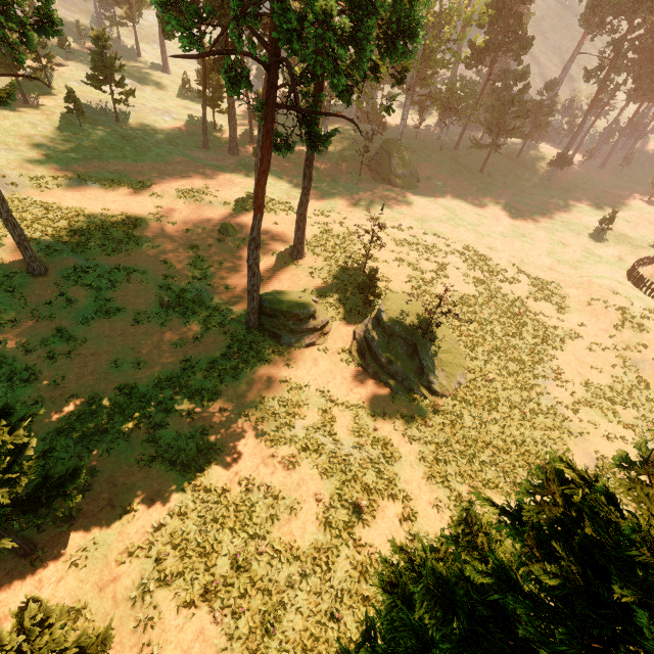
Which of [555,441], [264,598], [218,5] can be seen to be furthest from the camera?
[218,5]

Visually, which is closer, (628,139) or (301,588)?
(301,588)

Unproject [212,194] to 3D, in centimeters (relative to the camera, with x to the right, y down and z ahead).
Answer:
(-1178, -1356, 3350)

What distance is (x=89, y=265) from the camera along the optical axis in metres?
22.1

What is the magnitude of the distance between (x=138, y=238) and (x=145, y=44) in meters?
76.3

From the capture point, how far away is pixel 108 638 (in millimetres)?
8461

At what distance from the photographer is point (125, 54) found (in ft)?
205

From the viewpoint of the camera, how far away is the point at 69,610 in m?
7.51

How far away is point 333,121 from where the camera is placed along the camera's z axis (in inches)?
2409

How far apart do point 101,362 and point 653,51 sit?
8054 cm

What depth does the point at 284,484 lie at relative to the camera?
14445mm

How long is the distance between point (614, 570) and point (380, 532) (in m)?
13.0

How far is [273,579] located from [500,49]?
62912mm

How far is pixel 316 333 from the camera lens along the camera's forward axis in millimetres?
21828

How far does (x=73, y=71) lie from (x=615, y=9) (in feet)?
251

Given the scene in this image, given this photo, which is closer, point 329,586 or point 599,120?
point 329,586

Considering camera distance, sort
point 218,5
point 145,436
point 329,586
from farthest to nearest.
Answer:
point 218,5 > point 145,436 > point 329,586

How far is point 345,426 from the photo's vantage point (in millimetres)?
17781

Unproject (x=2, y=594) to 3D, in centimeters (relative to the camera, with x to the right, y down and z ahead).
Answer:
(-1026, 845, 1034)

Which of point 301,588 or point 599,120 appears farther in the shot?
point 599,120

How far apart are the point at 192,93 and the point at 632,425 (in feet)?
251

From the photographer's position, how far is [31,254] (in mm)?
19906

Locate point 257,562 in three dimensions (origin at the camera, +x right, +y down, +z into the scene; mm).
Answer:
(-2575, 8666, 12031)
